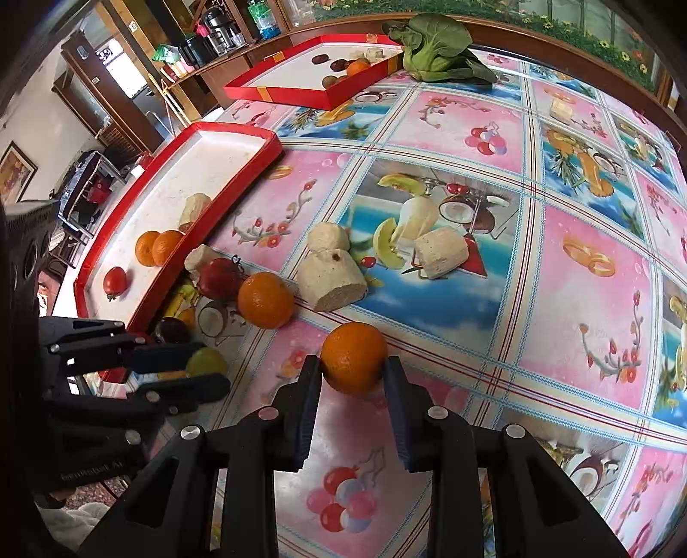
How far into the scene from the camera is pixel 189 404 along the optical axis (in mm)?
107

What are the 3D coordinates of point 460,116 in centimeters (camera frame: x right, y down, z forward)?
(11.5, -18.7, 21.1)

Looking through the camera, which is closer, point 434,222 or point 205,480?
point 205,480

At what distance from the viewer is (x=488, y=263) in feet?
0.499

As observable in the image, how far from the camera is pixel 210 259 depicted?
0.623 feet

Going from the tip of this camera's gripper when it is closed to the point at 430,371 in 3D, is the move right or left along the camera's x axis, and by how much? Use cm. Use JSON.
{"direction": "right", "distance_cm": 4.3}

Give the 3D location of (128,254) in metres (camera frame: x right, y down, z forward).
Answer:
(-0.277, -0.051, 0.240)

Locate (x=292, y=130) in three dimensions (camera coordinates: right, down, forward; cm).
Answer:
(-6.8, -19.2, 25.9)

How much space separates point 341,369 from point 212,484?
0.073 m

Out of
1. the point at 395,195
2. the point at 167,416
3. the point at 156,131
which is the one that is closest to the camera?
the point at 167,416

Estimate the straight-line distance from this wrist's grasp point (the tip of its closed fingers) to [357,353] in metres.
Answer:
0.018

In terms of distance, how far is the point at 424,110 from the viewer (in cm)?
22.5

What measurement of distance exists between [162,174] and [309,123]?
228 millimetres

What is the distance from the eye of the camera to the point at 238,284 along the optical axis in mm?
179

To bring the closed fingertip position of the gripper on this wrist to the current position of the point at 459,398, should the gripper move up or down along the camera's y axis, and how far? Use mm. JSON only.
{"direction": "down", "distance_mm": 20}

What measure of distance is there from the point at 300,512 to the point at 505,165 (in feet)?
0.975

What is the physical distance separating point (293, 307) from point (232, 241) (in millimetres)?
93

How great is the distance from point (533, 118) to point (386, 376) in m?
0.316

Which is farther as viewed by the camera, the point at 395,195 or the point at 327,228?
the point at 395,195

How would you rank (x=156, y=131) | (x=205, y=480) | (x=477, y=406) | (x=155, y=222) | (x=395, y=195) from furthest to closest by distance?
(x=156, y=131), (x=155, y=222), (x=395, y=195), (x=477, y=406), (x=205, y=480)

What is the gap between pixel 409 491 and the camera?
114 mm

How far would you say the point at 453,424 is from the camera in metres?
0.071

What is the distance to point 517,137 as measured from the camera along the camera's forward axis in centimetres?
18.6

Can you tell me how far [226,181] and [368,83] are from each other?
22.1 centimetres

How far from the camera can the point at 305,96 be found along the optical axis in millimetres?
254

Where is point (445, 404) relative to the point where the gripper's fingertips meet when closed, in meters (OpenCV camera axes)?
(0.051, 0.023, 0.000)

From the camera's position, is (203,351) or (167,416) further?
(203,351)
